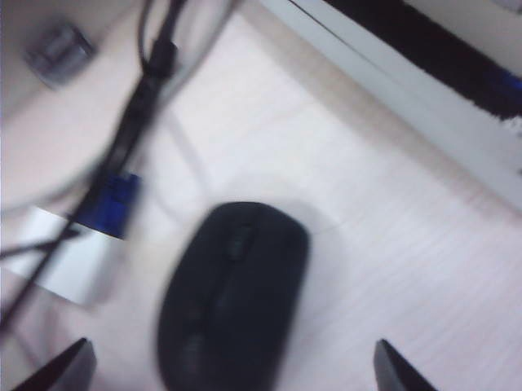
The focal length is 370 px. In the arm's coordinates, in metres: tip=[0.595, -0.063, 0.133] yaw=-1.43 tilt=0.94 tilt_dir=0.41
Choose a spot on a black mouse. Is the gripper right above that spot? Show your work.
Black mouse: at (227, 311)
Going straight down, the gripper lands at: (310, 347)
Offset right in the picture ≈ -0.027 m
Offset up in the picture ≈ 0.013 m
Picture right, in the arm's axes = (cos(yaw), sin(yaw)) = (cos(-1.43), sin(-1.43)) = (0.140, -0.990)
Picture up, in the arm's axes = (-sin(yaw), cos(yaw)) = (0.990, 0.140)
Move = offset right × picture right + offset up × picture up = -0.027 × (0.140, -0.990) + 0.013 × (0.990, 0.140) = (0.009, 0.029) m
New position = tip + move = (0.595, -0.063) + (0.009, 0.029) = (0.604, -0.034) m
Length of the move = √(0.009² + 0.029²) = 0.030 m
Lined up (within 0.02 m)? 0.030 ≥ 0.02, so no
